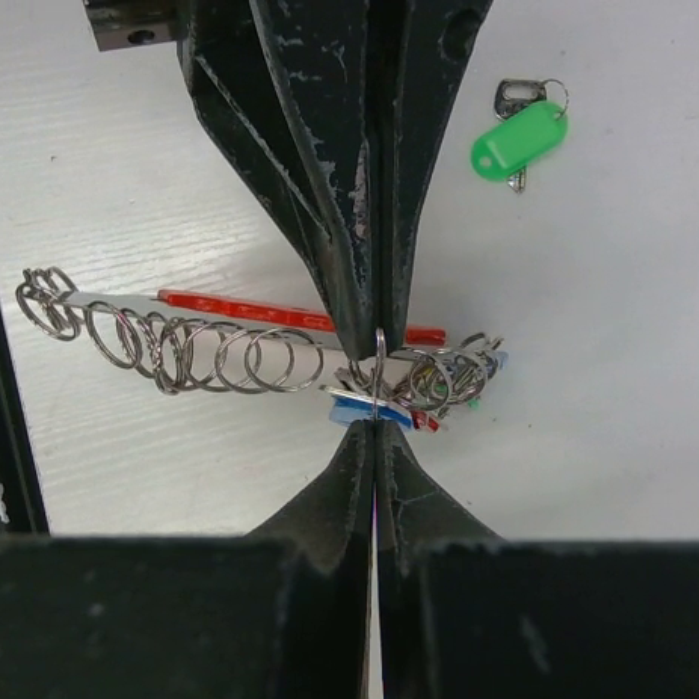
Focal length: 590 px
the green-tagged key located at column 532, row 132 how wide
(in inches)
0.8 in
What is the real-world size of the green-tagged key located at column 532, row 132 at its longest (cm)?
4.9 cm
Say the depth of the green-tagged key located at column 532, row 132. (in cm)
26.2 cm
